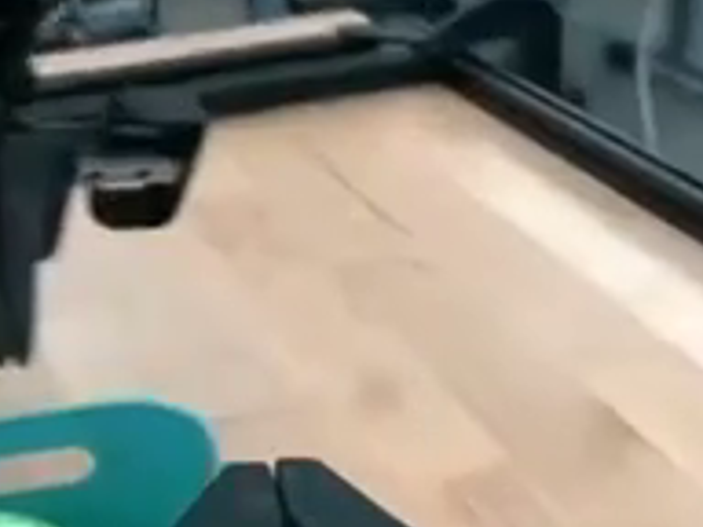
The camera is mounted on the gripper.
What is the true 3D distance from pixel <408, 301> to pixel <649, 93>?
A. 55.9 inches
B. 111.2 inches
Answer: B
Pixel <591, 367> is how far from the camera?
A. 32.9 inches
B. 18.7 inches
Answer: B
Would you say pixel <265, 250> sits under 48 inches away from the camera?
A. No
B. Yes
Answer: B
Is the camera closer to pixel <649, 93> than to pixel <551, 12>?
A. No
B. Yes
Answer: A
